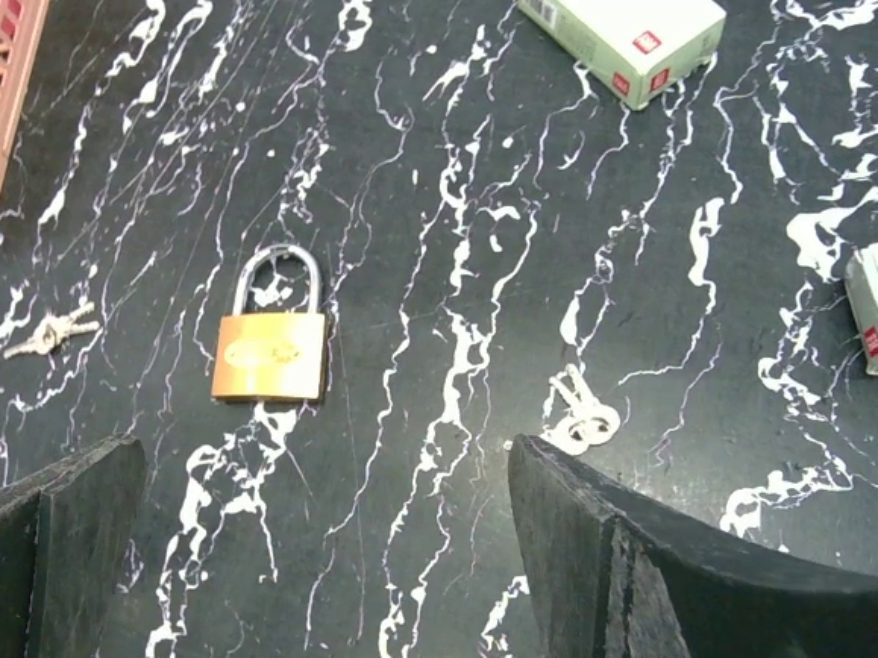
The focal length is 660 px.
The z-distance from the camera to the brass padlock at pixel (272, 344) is 385 millimetres.
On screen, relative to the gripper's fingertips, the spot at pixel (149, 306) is higher.
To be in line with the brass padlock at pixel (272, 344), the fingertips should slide 39 millimetres left.
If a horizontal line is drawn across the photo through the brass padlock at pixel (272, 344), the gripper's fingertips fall below it.
